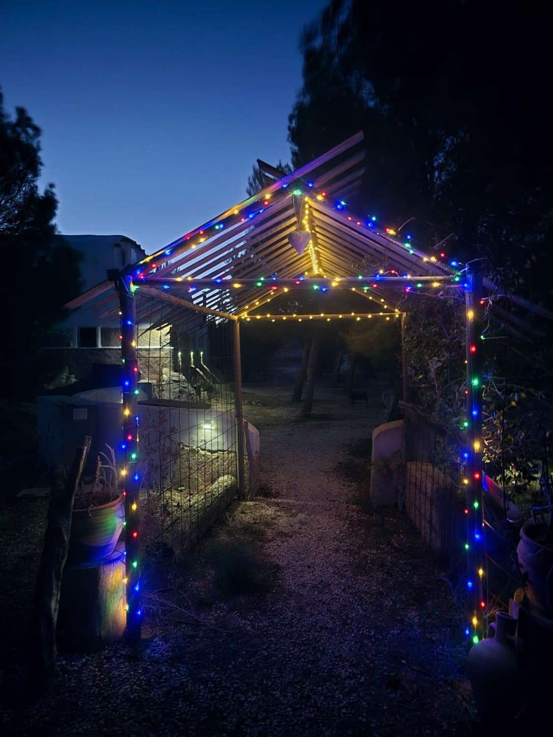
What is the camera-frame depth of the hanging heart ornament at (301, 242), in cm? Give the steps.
Opposite edges: (299, 231), (299, 255)
True size across the view ≈ 19.5 cm
Size in the image = 255 - 231 = 24 px
Focal length ≈ 490 px
Depth = focal length × true size / size in the image = 490 × 19.5 / 24 = 398.1 cm
